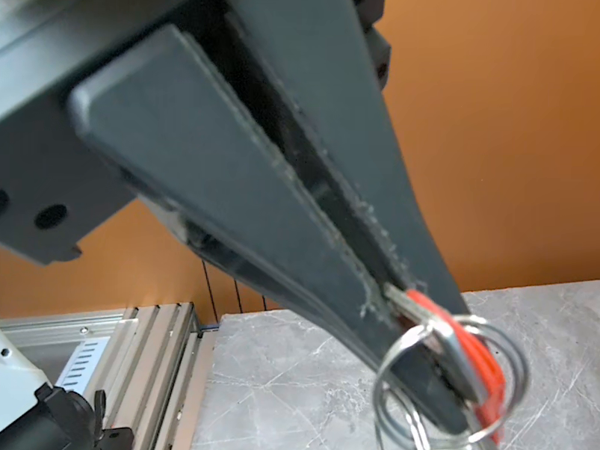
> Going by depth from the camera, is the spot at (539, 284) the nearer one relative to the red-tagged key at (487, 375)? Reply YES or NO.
NO
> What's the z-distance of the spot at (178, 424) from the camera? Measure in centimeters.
57.9 cm
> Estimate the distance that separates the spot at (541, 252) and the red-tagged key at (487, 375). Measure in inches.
27.4 in
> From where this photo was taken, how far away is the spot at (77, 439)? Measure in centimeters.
41.6 cm
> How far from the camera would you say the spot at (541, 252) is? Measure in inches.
27.1 in
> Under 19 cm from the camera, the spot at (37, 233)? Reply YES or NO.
YES
